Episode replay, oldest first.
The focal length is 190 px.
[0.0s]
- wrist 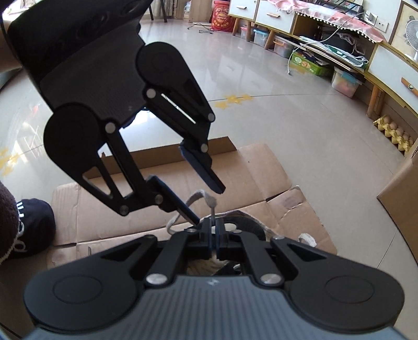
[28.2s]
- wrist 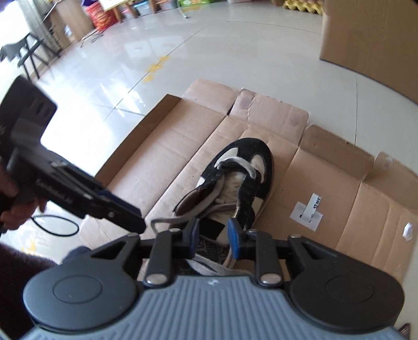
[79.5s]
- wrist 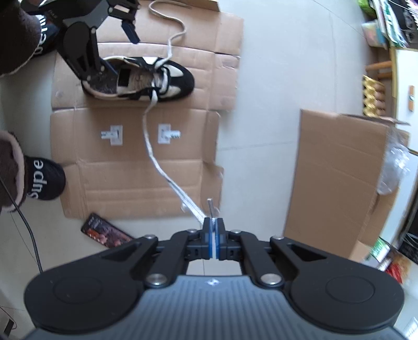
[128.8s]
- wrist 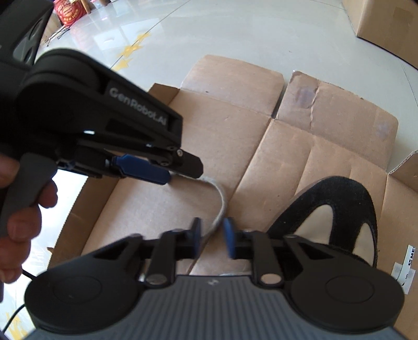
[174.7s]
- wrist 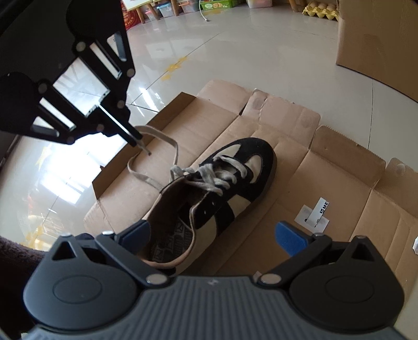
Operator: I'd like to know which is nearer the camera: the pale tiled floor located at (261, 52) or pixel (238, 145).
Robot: pixel (238, 145)
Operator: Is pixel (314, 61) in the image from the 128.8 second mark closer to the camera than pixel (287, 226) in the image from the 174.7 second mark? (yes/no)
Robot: no
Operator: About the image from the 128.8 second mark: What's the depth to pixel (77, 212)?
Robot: 17.9 cm
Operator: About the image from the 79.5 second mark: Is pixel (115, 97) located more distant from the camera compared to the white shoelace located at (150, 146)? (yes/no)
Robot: no
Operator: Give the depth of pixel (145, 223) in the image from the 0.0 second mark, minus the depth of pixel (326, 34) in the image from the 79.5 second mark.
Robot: -25.0 cm
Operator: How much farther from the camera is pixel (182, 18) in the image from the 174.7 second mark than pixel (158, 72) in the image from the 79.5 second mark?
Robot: 67.2 cm
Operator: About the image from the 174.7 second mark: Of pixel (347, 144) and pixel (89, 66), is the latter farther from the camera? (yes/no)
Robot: no
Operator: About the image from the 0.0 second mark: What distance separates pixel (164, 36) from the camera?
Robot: 115.5 cm
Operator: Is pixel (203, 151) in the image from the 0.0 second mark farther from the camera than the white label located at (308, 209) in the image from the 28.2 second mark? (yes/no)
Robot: no
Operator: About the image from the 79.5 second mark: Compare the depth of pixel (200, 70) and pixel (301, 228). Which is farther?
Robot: pixel (301, 228)
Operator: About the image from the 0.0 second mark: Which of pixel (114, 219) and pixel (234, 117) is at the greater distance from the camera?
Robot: pixel (234, 117)
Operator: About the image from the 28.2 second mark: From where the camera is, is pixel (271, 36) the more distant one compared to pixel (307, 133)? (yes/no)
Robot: yes
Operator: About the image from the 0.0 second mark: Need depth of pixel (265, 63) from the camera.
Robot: 91.6 cm
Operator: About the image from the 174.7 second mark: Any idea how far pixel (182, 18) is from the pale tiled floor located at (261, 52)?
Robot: 94.8 cm
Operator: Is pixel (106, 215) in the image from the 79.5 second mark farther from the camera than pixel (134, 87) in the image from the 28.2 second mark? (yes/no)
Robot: no
